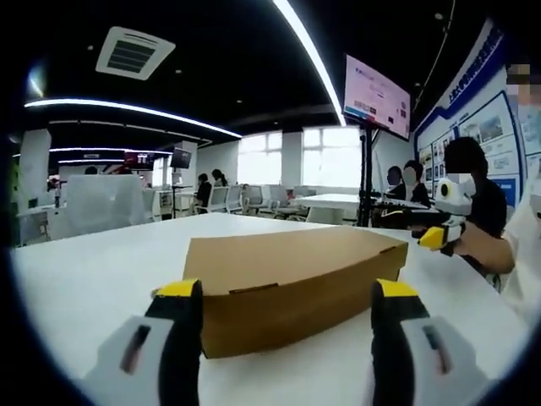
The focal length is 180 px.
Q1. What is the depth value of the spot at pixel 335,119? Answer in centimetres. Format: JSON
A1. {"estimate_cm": 447.9}

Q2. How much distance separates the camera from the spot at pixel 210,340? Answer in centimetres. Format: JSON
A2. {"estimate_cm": 11.5}

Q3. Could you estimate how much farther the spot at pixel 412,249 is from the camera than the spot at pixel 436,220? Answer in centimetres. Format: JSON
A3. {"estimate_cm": 18.0}

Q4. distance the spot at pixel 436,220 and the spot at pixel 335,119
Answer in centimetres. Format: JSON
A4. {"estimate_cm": 501.9}

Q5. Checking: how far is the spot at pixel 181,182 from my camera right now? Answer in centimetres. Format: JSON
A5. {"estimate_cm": 319.0}

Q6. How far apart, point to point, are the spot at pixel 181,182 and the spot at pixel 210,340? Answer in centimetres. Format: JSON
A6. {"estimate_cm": 373.3}

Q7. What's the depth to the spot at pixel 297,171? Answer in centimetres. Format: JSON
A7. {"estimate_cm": 514.9}

